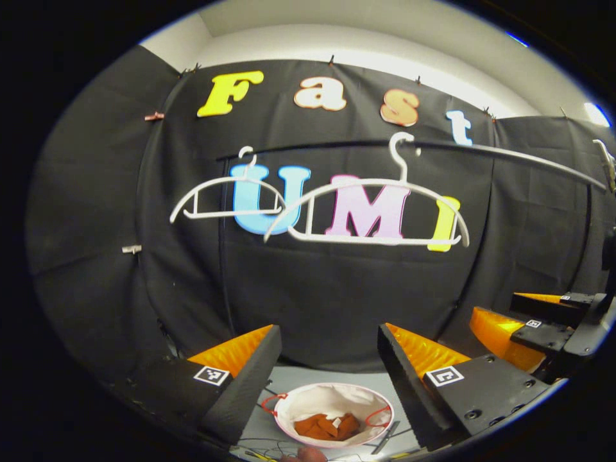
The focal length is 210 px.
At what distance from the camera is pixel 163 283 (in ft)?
2.82

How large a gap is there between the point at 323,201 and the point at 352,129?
1.265ft

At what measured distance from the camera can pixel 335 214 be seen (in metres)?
0.82

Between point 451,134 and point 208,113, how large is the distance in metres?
1.19

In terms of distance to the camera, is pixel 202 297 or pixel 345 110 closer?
pixel 345 110

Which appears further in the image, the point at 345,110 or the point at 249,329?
the point at 249,329

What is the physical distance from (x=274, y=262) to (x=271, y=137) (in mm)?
606

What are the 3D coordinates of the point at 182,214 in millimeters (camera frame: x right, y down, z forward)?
(-587, -88, 827)

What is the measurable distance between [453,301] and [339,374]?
80.9 cm

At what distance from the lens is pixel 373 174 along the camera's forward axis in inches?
31.19

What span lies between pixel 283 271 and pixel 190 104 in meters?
1.06

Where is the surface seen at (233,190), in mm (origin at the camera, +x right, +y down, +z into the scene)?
(-315, -191, 813)

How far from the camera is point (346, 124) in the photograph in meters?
0.77

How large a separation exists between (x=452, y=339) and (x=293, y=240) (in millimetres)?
1233

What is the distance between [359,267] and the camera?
0.84 m

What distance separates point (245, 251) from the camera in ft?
2.81

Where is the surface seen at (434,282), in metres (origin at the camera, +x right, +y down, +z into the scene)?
(0.637, 0.300, 0.873)

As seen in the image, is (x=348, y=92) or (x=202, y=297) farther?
(x=202, y=297)

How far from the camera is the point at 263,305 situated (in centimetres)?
89.8

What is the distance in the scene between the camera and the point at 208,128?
76.2cm

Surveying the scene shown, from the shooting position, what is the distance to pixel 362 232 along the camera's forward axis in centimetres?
83.0
